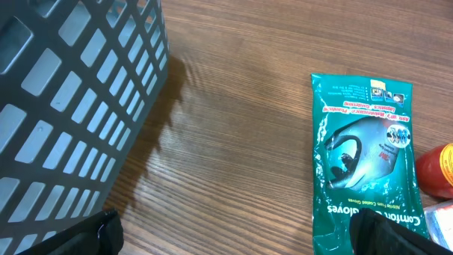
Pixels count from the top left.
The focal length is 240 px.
Query: Asked which side of the red bottle at (447, 165) the teal packet at (362, 154) is on, which answer would be a lie, right or left?
Result: right
Query: If this shot were printed on clear film and looked at from the back, would the teal packet at (362, 154) appear on the right or left of the red bottle at (447, 165)?
Result: right
